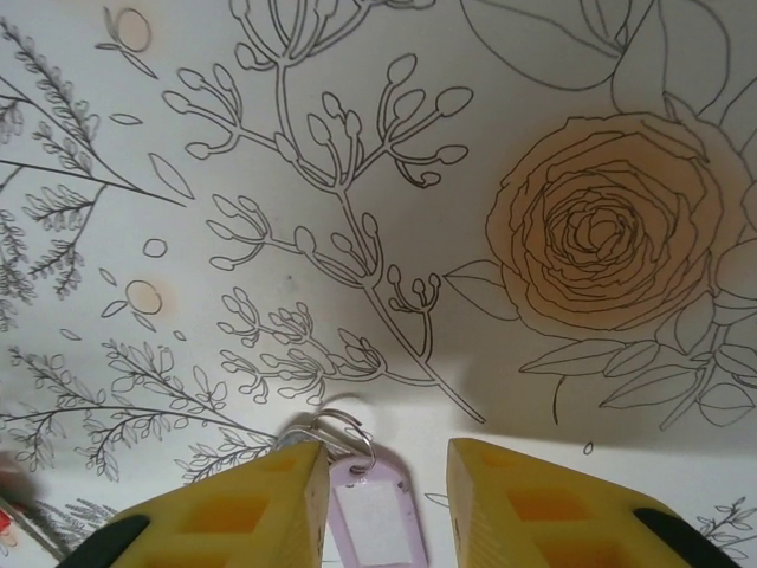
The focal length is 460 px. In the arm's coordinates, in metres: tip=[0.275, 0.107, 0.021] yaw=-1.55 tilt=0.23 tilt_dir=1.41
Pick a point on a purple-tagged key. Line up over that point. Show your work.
Purple-tagged key: pixel (375, 522)
Going straight down, the gripper lands at: (399, 421)
Gap right in the image ≈ -0.007 m
Gap up in the image ≈ -0.034 m
Image right, in the arm's axes = (cos(yaw), sin(yaw)) = (cos(-1.55), sin(-1.55)) = (0.021, -1.000)
Image up, in the arm's axes = (-sin(yaw), cos(yaw)) = (1.000, 0.021)
Move = gap right × image right + gap up × image up = -0.007 × (0.021, -1.000) + (-0.034) × (1.000, 0.021) = (-0.034, 0.006) m
Goal = tip + move = (0.275, 0.107) + (-0.034, 0.006) = (0.241, 0.113) m
Distance to move = √((-0.034)² + 0.006²) = 0.035 m
Lined up to begin with (within 0.02 m)? 0.035 ≥ 0.02, so no
